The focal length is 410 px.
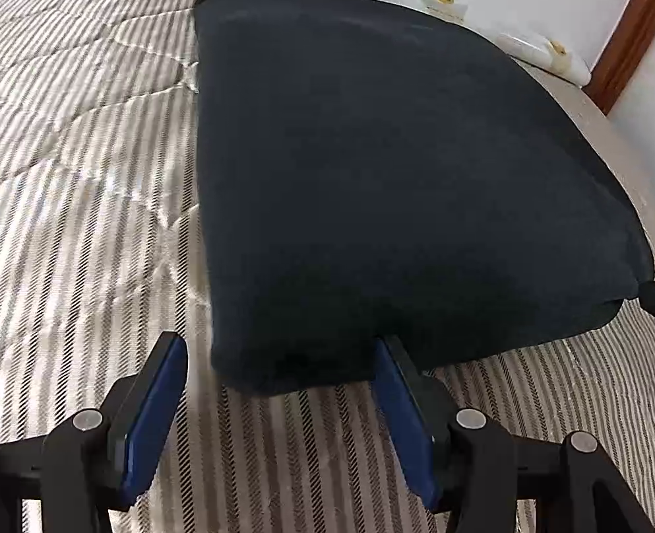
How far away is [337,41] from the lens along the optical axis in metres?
0.224

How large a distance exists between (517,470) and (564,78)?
2.354ft

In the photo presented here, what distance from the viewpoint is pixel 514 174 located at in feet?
0.624

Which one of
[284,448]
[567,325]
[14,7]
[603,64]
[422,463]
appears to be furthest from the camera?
[603,64]

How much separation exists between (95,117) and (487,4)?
1.852ft

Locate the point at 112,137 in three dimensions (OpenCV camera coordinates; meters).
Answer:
(-0.123, -0.074, 0.203)

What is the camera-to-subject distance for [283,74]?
19.2cm

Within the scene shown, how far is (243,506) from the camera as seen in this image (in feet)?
0.419

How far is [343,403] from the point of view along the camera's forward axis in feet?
0.532

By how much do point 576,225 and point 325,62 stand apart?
0.535 ft

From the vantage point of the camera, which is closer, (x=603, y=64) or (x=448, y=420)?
(x=448, y=420)

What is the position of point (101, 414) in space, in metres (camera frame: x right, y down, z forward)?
(-0.047, 0.033, 0.073)

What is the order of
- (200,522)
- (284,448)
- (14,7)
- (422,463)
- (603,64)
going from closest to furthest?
(422,463)
(200,522)
(284,448)
(14,7)
(603,64)

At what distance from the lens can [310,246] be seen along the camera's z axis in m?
0.139

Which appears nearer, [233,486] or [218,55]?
[233,486]

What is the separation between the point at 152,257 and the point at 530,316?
171 mm

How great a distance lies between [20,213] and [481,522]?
0.215 metres

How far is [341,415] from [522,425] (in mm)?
100

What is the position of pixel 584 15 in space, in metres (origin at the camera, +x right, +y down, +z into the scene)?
(0.482, -0.422, 0.513)

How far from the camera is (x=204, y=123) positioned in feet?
0.571

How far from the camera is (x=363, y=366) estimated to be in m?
0.142

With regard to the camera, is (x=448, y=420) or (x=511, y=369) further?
(x=511, y=369)

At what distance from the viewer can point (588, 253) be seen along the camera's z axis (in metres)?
0.180
